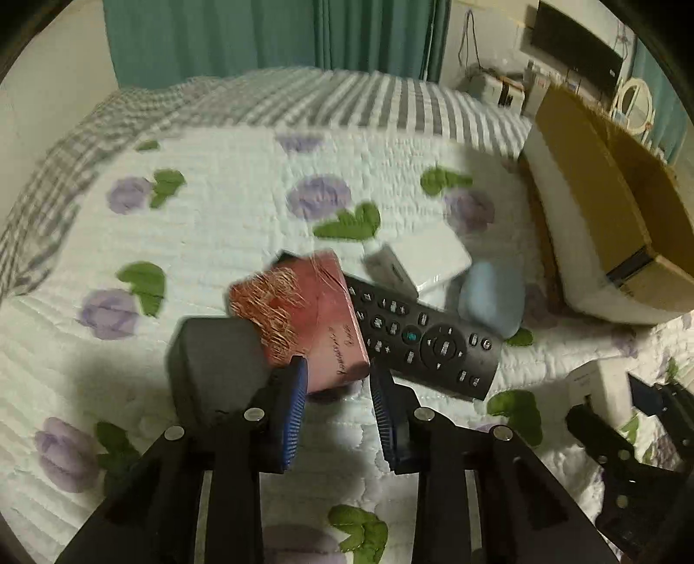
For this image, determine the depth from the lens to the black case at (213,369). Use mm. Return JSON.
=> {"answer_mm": 103}
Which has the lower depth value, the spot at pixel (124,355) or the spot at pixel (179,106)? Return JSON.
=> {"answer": "spot at pixel (124,355)"}
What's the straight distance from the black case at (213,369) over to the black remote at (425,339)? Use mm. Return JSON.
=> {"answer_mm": 109}
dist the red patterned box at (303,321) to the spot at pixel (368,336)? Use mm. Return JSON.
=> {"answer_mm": 36}
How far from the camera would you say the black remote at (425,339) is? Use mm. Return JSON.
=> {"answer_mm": 140}
